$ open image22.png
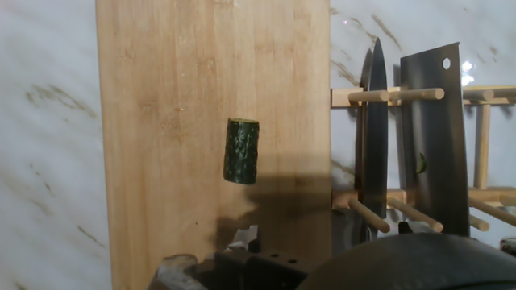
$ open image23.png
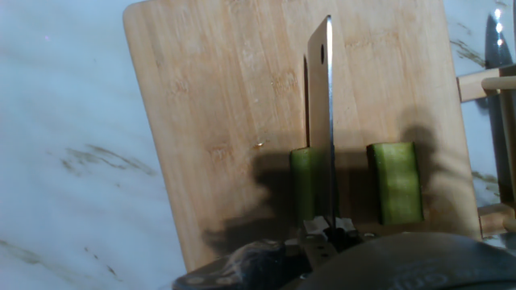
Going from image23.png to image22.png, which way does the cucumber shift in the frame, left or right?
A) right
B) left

B

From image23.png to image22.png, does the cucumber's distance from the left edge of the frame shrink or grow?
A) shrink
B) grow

A

